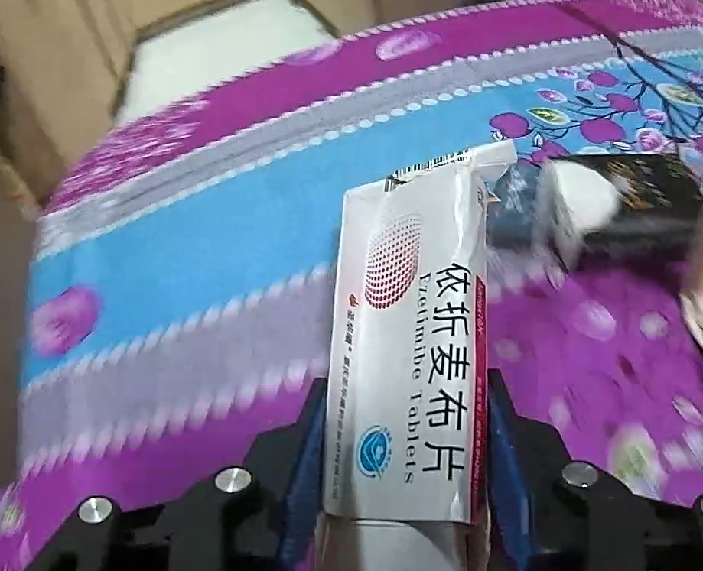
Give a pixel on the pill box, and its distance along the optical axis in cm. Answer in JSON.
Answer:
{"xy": [411, 369], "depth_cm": 10.6}

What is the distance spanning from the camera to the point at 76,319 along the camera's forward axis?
0.616 feet

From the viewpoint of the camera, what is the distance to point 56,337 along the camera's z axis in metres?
0.184

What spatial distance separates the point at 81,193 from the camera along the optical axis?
250mm

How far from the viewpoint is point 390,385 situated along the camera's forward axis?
0.106 m

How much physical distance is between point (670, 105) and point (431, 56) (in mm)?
148

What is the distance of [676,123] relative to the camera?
0.195m

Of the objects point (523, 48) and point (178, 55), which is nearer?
point (523, 48)

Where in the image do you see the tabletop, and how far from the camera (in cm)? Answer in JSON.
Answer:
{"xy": [672, 354], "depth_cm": 12.8}

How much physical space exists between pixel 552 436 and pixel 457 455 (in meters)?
0.020

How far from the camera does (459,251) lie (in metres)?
0.116

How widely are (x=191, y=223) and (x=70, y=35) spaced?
4.642ft

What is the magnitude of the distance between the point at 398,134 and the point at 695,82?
0.648ft

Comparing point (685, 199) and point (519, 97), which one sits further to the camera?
point (519, 97)

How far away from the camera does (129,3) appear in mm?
1931

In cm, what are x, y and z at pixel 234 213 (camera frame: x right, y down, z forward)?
(-5.3, -3.2, 20.7)

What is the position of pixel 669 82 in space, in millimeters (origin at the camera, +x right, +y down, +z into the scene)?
(190, -125, 219)

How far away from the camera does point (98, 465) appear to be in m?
0.144

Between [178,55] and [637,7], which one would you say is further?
[178,55]
